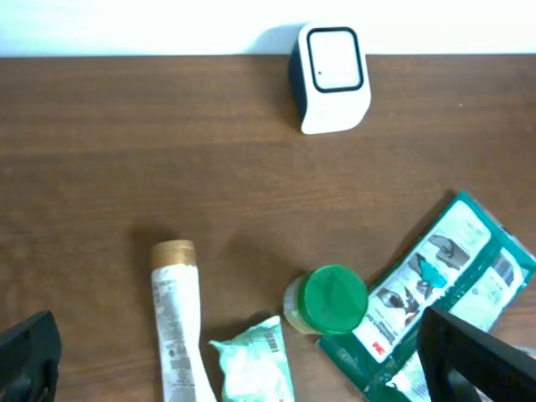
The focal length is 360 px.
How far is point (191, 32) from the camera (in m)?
0.496
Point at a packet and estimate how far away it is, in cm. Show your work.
Position in the image: (254, 357)
Edge pixels: (222, 370), (286, 358)
Size in the image = sqrt((286 - 222)^2 + (370 - 358)^2) = 65 px
Real size: about 6.6 cm
Depth = focal length * real size / size in the image = 360 * 6.6 / 65 = 36.6 cm
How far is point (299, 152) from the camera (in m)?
0.502
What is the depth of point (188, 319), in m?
0.360
